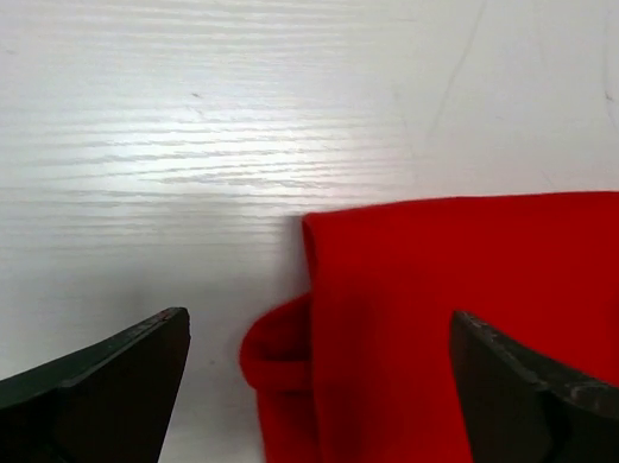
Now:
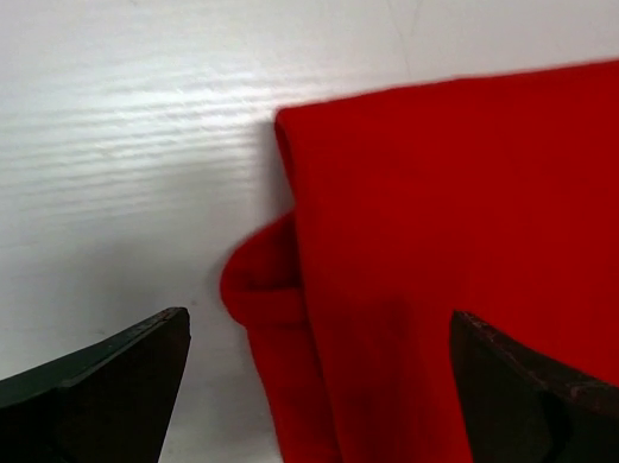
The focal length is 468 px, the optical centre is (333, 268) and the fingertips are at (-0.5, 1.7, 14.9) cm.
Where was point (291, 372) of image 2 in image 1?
[292, 436]
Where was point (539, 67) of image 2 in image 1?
[527, 194]
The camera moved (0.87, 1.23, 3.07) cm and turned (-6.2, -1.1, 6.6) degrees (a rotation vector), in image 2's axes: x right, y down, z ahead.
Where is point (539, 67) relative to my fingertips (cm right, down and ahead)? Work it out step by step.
Match in image 1: (527, 194)
Lens distortion: small
With the camera's turn undone = (527, 194) rotated by (6.2, 1.1, -6.6) degrees = (530, 117)
Shift in y = 117 - 67 = 50 px
Pixels from centre = 117 - 268 = -151 px
Depth = (focal length × move down - pixels from centre × move ahead) / shift = (468 × 1.23 - (-151) × 3.07) / 50 = (575.64 - (-463.57)) / 50 = 1039.21 / 50 = 20.8 cm
Right of the camera ≈ 9.3 cm
Down from the camera ≈ -9.1 cm
Offset = (right, down, depth) - fingertips = (9.3, -9.1, 20.8) - (-0.5, 1.7, 14.9) = (9.8, -10.8, 5.9) cm
Is that point where the fingertips would close? no
